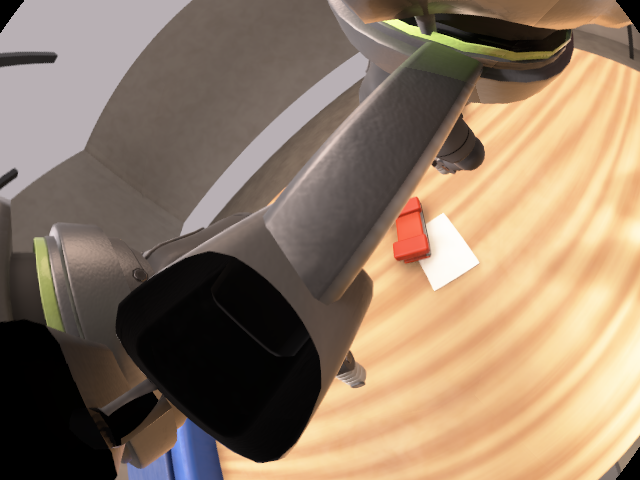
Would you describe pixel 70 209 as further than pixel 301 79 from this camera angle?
No

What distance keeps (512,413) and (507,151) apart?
0.37 meters

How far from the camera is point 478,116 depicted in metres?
0.34

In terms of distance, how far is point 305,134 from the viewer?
3.08m

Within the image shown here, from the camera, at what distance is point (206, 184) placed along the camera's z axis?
5626 mm

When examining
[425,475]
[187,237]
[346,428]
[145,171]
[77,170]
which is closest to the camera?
[187,237]

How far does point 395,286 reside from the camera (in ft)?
1.00

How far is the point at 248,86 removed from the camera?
4509 millimetres

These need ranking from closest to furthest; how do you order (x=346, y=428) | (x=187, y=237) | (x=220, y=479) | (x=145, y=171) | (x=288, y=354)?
(x=288, y=354), (x=187, y=237), (x=346, y=428), (x=220, y=479), (x=145, y=171)

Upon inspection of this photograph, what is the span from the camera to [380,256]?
0.35 metres

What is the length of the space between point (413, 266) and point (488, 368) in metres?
0.17

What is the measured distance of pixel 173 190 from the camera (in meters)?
5.36

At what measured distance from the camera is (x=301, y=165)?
8.387 feet

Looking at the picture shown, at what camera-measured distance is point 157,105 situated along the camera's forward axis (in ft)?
12.89

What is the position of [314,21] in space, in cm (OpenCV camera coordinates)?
(-13.6, -542.2, 385.8)

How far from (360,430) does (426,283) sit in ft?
0.70

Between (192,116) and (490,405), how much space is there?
6312 millimetres

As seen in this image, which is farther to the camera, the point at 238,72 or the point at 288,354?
the point at 238,72

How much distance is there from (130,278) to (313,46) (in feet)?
21.16

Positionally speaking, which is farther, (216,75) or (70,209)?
(216,75)

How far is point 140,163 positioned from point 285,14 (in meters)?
5.29

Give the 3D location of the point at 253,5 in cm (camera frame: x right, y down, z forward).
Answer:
(-156.6, -552.3, 320.1)

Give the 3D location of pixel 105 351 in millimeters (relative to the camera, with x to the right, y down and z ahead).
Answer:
(-29, 15, 18)
